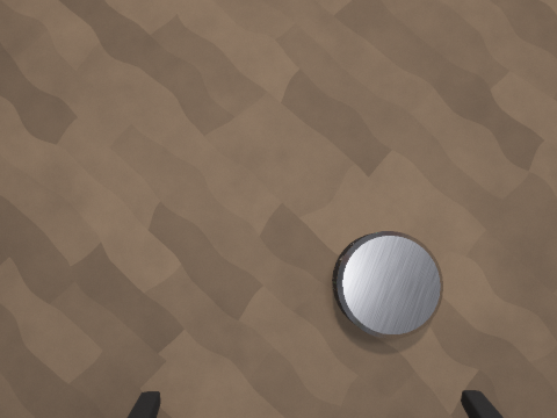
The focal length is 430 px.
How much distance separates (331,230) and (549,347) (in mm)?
211

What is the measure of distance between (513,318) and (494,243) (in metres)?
0.066

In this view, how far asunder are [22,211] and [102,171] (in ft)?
0.255

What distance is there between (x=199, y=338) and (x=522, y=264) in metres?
0.289

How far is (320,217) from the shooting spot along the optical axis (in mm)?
379

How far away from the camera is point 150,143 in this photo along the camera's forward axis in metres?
0.383

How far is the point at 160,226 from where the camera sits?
37.5 cm

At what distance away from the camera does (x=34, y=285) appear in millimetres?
367

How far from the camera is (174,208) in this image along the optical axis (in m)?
0.377

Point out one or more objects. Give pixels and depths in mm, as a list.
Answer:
- can (388, 285): 339 mm

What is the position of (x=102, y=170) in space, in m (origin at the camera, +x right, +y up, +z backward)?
(-0.157, 0.035, -0.380)

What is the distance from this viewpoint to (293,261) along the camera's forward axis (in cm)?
37.4

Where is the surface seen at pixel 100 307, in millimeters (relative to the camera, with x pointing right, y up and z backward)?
(-153, -84, -366)

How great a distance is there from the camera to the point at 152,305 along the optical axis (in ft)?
1.206

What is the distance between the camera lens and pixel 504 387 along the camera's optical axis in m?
0.367
